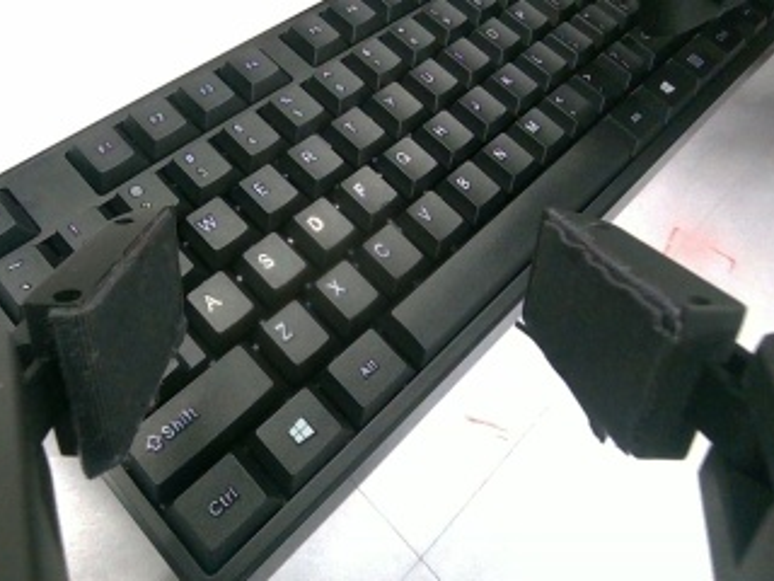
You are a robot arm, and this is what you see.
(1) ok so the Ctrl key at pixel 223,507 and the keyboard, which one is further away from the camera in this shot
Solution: the keyboard
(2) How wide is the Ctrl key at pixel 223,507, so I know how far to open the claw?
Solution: 20 mm
